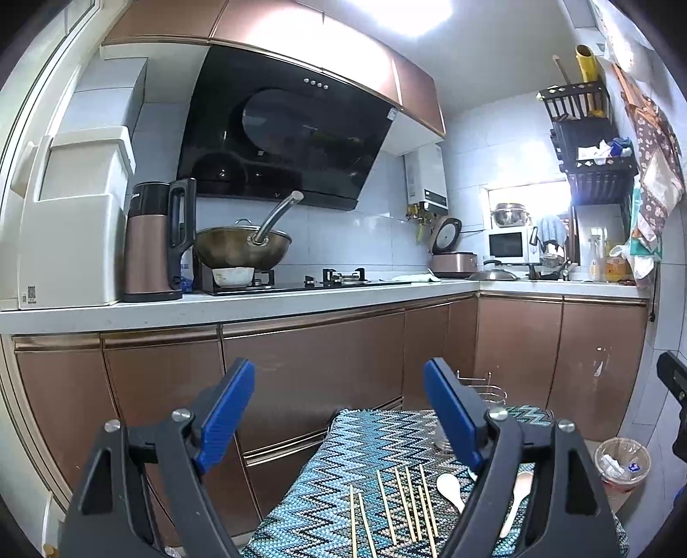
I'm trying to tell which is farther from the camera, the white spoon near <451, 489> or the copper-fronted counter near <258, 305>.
It would be the copper-fronted counter.

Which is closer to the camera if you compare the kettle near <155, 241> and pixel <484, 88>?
The kettle near <155, 241>, by the look of it.

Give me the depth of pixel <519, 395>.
Close to 100.1 cm.

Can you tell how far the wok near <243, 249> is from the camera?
The depth is 68.9 cm.

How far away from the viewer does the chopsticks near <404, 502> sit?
About 33.7 cm.

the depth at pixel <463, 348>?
Looks like 112.5 cm.

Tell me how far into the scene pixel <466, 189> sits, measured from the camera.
Pixel <466, 189> sits about 173.6 cm away.

